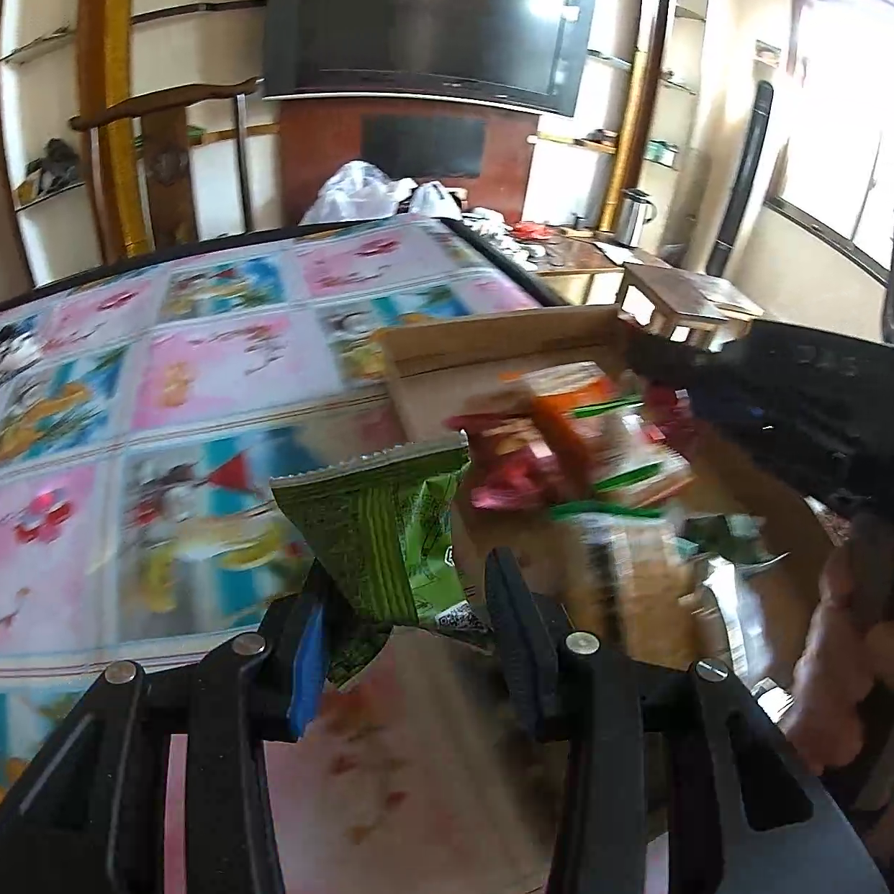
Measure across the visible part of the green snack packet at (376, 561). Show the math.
Actual size ~ 4.0 cm
Edges: (367, 456), (382, 623)
Apparent size = sqrt((382 - 367)**2 + (623 - 456)**2) = 168 px
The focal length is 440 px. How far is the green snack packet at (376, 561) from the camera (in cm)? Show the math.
Depth = focal length * actual size / apparent size = 440 * 4.0 / 168 = 10.5 cm
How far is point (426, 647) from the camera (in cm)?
18.0
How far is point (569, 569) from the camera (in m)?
0.168
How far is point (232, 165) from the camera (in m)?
1.189
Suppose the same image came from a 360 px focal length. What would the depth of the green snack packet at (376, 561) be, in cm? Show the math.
Depth = focal length * actual size / apparent size = 360 * 4.0 / 168 = 8.6 cm
